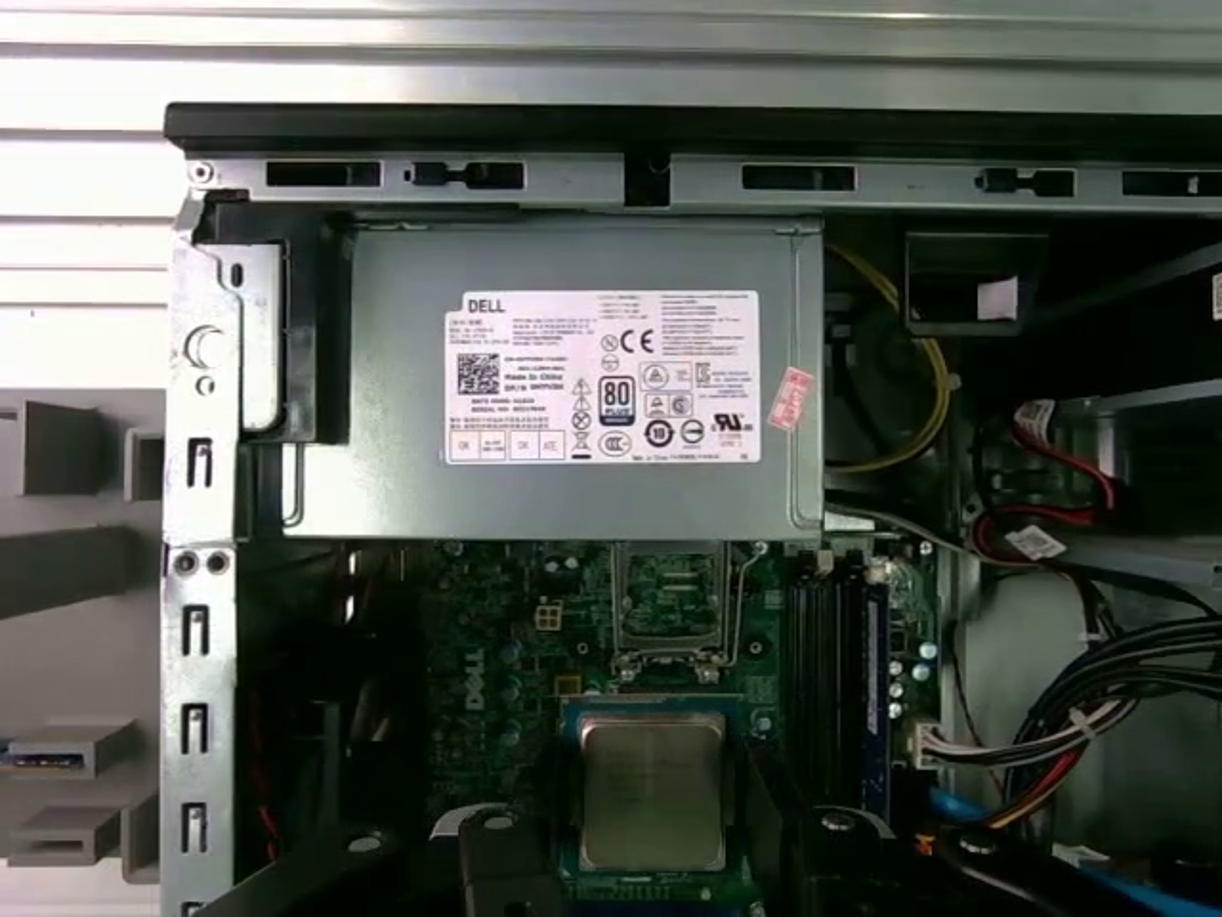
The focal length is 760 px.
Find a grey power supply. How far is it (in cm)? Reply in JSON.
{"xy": [575, 316], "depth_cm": 18.7}
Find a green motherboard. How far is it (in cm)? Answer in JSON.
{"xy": [499, 652], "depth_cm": 31.9}
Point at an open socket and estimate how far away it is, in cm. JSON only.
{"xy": [673, 602], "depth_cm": 32.8}
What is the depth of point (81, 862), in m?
0.311
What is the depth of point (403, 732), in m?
0.264
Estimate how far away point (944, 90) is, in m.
0.352
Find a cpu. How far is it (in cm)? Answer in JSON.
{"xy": [653, 788], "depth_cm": 15.0}
